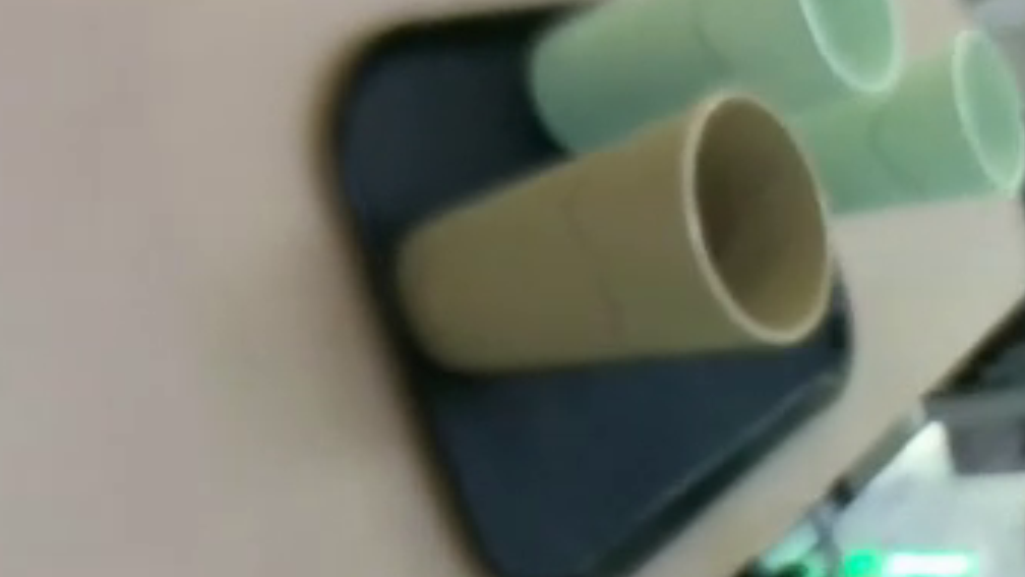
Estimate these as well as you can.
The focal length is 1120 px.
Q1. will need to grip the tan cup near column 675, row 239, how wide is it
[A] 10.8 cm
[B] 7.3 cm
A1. B

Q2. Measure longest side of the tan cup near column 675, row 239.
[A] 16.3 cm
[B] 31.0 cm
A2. A

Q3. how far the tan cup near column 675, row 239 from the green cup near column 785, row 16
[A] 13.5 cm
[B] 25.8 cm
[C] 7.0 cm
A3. A

